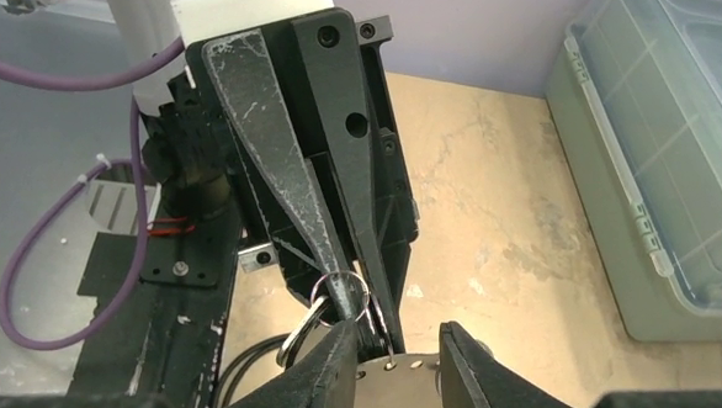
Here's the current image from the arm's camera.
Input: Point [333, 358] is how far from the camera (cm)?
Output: It's roughly 10.3 centimeters from the lens.
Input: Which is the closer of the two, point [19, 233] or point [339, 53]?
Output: Closer: point [339, 53]
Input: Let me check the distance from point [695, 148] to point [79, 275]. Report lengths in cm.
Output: Around 57.5 centimeters, point to point.
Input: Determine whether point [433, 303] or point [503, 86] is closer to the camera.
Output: Point [433, 303] is nearer the lens.
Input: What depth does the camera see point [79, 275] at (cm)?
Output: Approximately 49.5 centimeters.
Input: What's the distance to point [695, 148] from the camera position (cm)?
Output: Close to 47.5 centimeters.
